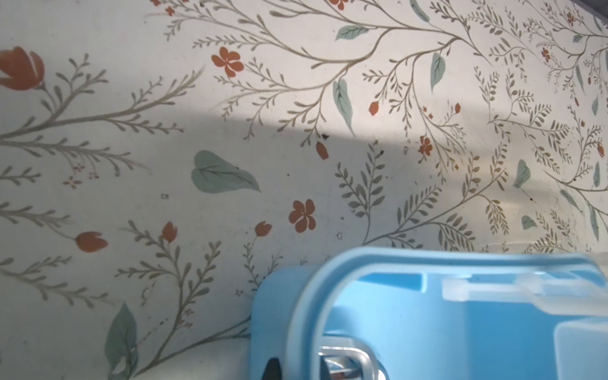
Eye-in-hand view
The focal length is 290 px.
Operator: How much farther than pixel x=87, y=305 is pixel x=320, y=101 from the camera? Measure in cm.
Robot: 6.7 centimetres
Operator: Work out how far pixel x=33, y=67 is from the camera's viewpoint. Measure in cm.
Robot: 11.1 centimetres
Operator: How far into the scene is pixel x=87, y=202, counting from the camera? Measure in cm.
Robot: 11.1 centimetres
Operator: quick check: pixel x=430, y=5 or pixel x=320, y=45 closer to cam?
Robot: Pixel x=320, y=45
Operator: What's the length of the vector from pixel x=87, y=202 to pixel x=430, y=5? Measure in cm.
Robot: 26.0 centimetres
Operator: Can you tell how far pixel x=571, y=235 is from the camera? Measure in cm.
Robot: 28.5 centimetres
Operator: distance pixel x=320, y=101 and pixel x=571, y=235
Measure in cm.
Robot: 28.3 centimetres
